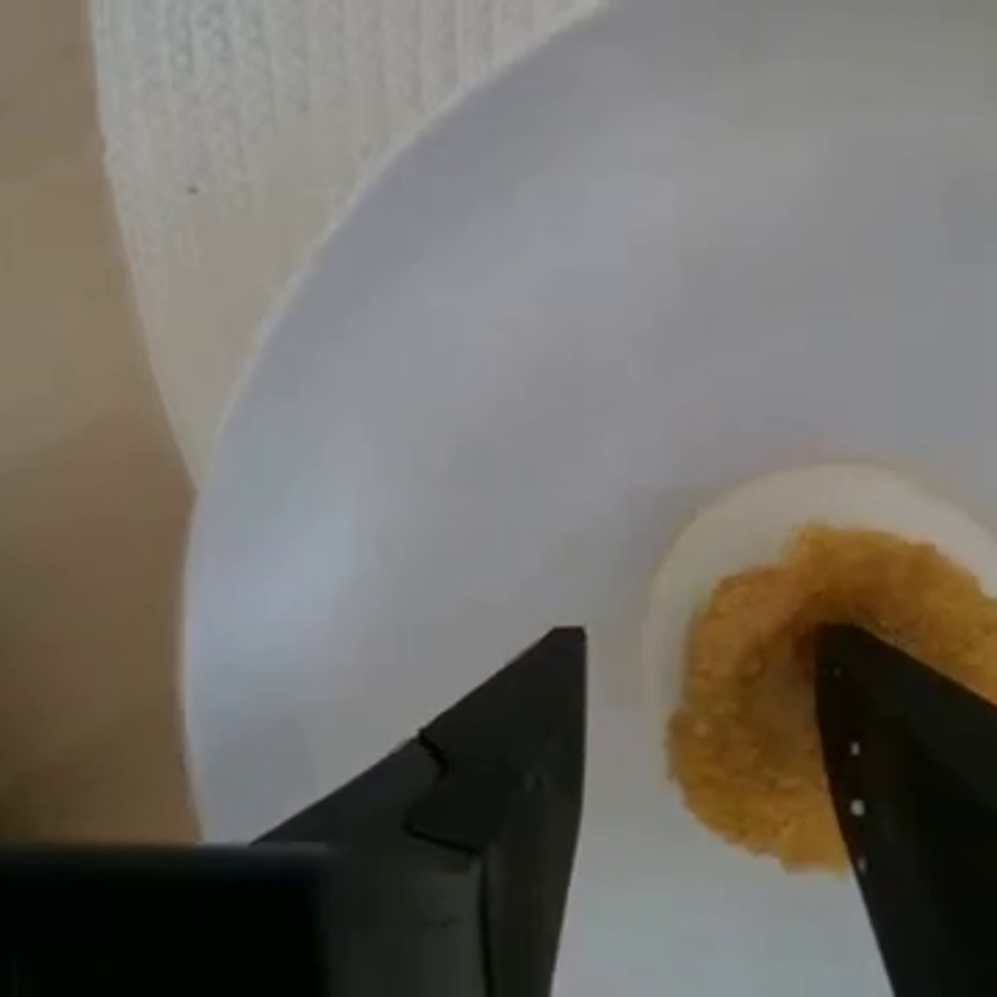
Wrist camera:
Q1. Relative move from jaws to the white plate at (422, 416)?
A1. 33 mm left, then 26 mm up, then 20 mm forward

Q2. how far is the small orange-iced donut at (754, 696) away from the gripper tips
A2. 11 mm

